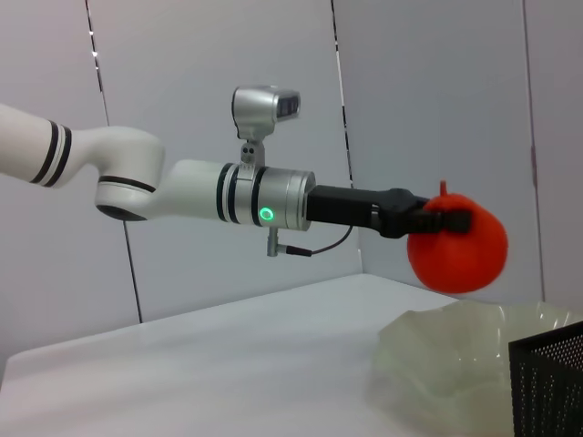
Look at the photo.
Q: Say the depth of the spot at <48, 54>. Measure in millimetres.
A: Roughly 797 mm.
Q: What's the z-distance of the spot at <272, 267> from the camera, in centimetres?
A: Roughly 96.4 cm.
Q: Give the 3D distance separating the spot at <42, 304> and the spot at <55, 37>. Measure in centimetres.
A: Roughly 38.8 cm.
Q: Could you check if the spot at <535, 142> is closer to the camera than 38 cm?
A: Nope.
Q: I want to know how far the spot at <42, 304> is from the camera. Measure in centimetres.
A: Roughly 82.2 cm.
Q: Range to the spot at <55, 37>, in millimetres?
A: Roughly 798 mm.
